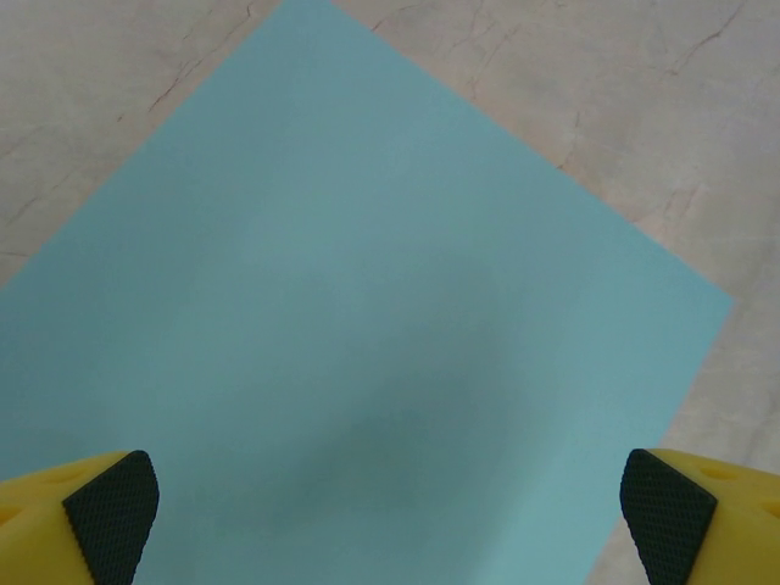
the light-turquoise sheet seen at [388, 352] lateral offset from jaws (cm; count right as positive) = 0.1
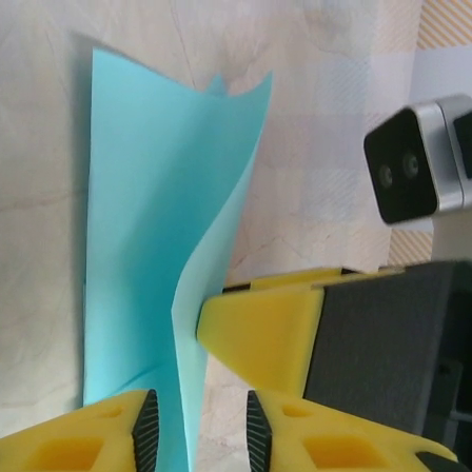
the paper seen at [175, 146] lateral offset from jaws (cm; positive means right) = -0.8
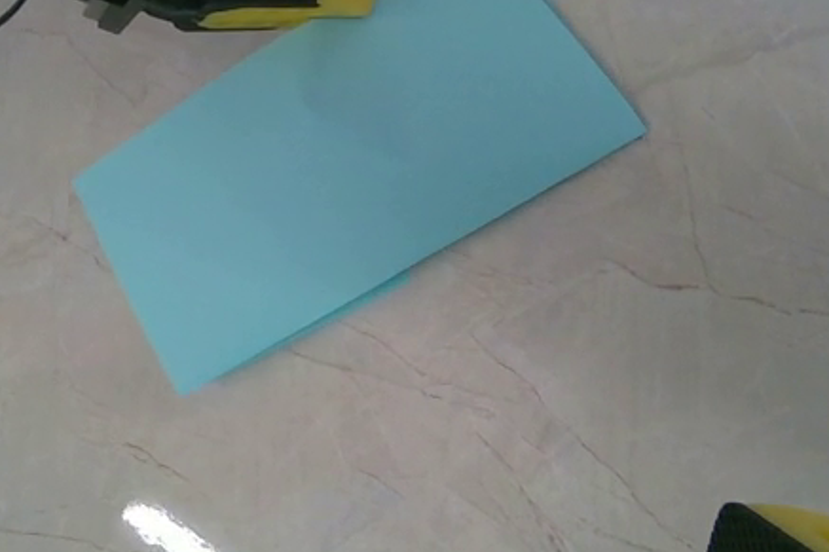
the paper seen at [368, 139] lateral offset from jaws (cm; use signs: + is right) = 1.2
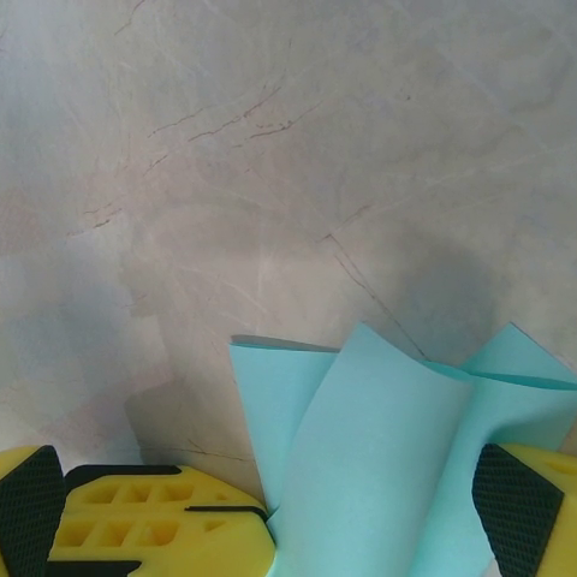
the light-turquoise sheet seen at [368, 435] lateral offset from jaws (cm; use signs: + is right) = 2.2
